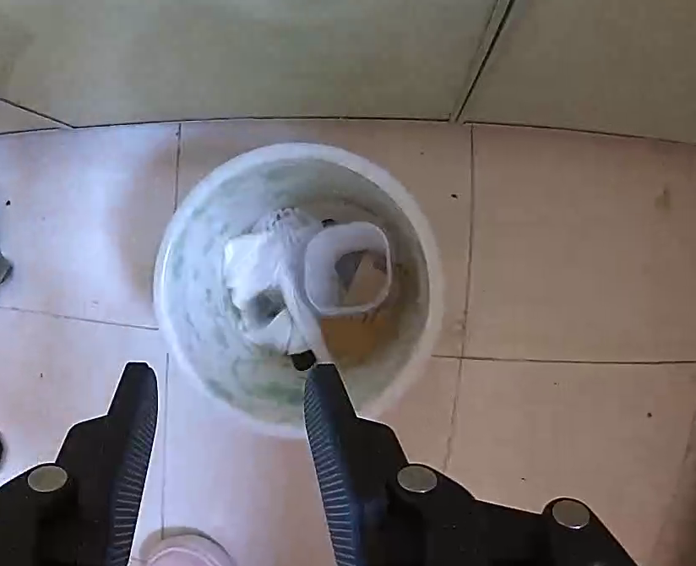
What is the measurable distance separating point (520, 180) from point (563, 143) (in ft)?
0.160

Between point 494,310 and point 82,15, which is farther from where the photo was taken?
point 494,310

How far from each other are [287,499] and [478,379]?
0.673 feet

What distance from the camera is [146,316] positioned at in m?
0.452

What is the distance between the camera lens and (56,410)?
18.40 inches

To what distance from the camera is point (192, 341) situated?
0.315 metres

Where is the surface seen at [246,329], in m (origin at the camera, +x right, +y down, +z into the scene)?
(-0.070, 0.032, 0.354)

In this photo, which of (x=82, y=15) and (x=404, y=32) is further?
(x=404, y=32)

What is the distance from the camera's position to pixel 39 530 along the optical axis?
0.059 metres

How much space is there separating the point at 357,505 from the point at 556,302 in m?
0.373

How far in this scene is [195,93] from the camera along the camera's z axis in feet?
0.960

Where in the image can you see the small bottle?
(305,356)

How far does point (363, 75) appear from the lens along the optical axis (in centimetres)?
26.2

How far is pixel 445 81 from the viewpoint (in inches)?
10.40

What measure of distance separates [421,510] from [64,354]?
1.597 feet

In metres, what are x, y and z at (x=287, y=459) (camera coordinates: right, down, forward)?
(-0.050, 0.161, 0.455)

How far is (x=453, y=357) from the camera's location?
41.4 centimetres

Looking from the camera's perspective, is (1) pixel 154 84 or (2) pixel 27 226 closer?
(1) pixel 154 84
